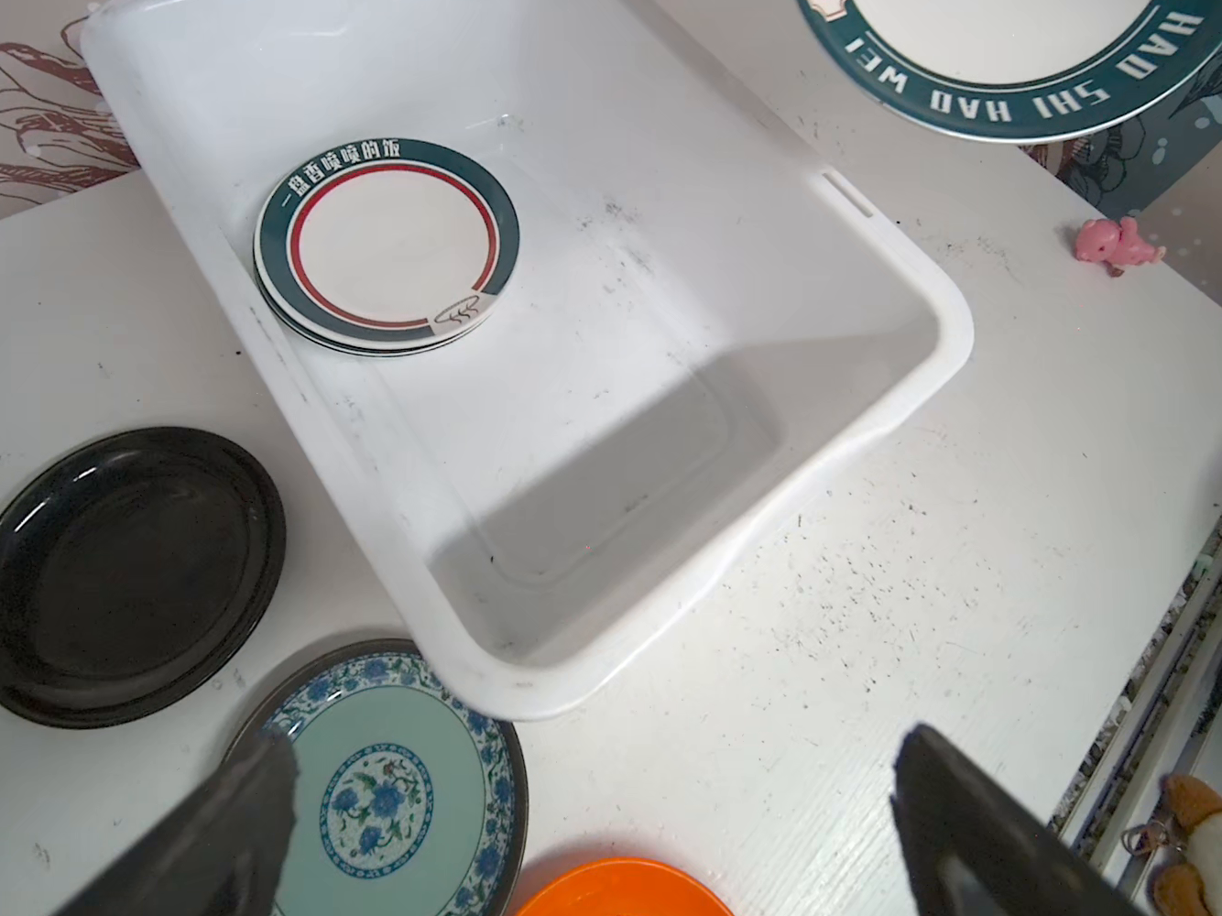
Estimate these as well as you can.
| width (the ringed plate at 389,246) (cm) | 18.0 |
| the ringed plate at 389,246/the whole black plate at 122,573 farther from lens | ringed plate |
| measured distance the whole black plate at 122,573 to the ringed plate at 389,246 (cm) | 25.0 |
